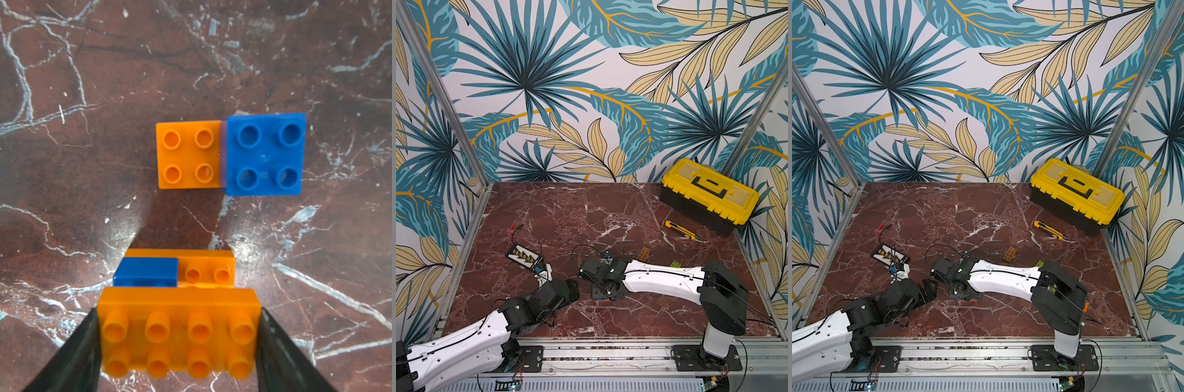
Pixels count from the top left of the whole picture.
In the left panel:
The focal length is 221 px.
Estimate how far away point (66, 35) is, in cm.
11.4
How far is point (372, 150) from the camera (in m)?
0.118
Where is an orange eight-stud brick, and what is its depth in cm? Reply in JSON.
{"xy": [178, 338], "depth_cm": 8.6}
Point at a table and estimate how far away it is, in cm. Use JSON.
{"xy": [4, 170], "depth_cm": 12.9}
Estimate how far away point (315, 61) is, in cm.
11.1
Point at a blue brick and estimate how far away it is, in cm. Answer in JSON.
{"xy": [145, 271], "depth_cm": 11.2}
